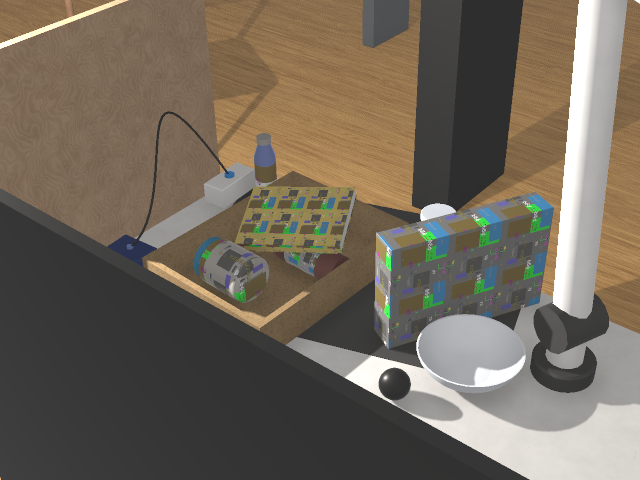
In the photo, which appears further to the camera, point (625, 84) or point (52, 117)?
point (625, 84)

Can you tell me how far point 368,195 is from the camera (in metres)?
3.460

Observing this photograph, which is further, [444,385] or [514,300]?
[514,300]

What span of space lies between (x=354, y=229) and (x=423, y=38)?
1.366m

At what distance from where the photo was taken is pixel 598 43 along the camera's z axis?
1.174 m

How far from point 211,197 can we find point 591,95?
0.927 metres

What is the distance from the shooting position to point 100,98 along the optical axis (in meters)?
1.791

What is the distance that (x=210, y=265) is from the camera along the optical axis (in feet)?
5.370

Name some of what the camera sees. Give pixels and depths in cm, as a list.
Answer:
- ball (394, 384): 142.1 cm
- jar (231, 269): 161.0 cm

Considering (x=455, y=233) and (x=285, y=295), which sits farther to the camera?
(x=285, y=295)

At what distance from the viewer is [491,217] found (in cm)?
150.3

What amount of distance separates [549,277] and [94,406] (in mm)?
2017

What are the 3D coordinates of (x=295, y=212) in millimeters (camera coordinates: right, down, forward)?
(-46, -51, 1702)

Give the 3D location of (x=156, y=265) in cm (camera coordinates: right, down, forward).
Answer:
(-29.2, 4.6, 163.2)

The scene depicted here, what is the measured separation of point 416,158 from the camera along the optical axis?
3.266m

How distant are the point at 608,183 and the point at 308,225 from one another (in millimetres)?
2152

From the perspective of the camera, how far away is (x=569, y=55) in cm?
447.1

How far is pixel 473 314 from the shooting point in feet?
5.211
